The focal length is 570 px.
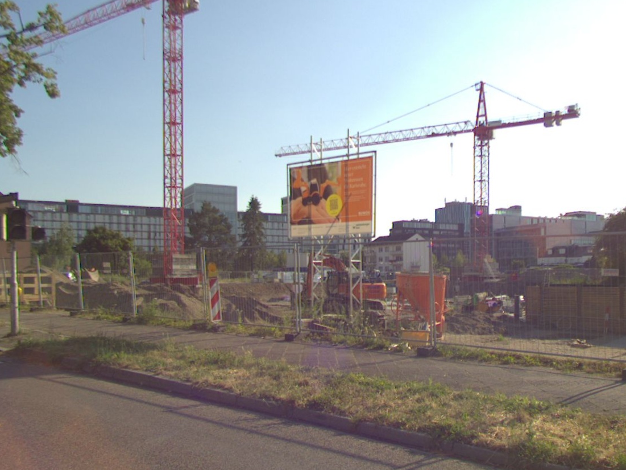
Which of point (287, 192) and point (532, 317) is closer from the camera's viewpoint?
point (287, 192)

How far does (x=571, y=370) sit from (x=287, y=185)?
1011 centimetres

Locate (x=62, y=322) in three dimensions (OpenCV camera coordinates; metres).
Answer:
(-7.14, 2.48, 17.07)

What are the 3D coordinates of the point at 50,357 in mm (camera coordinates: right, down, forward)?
(-4799, 2204, 10927)

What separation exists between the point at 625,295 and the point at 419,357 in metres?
35.5

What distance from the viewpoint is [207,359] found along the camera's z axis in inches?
369

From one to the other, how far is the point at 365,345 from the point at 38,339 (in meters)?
6.93

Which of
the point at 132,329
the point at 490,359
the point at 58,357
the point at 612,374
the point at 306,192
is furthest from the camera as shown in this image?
the point at 306,192

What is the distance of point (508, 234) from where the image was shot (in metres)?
8.62

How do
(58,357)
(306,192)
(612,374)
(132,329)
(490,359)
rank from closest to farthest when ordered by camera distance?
(612,374) → (490,359) → (58,357) → (132,329) → (306,192)

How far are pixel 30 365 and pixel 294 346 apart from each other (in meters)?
4.74

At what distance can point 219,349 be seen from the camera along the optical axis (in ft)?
34.0

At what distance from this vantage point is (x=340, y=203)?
48.9 ft

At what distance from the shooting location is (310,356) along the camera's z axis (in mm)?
9747

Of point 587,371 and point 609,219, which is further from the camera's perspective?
point 609,219

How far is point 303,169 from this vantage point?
52.2 feet

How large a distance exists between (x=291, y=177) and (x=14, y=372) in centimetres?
850

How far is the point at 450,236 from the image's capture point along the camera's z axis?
30.7 feet

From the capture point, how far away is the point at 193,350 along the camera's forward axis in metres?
10.5

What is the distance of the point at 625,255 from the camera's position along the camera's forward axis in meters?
39.1

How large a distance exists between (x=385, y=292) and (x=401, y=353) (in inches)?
1326

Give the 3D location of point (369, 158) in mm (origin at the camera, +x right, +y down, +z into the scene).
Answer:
(1470, -1875, 14385)

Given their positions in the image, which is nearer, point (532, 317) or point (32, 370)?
point (32, 370)
